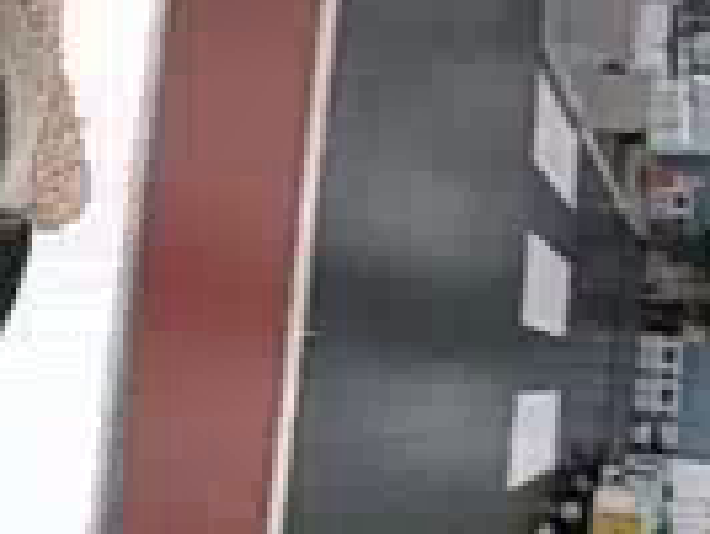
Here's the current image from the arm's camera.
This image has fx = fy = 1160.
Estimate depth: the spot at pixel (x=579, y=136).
859.4 cm.
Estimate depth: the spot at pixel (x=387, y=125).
384.5 cm.
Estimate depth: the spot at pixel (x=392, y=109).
387.9 cm.
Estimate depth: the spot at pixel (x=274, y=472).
309.7 cm.
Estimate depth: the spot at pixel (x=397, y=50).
393.4 cm.
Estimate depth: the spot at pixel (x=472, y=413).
548.3 cm.
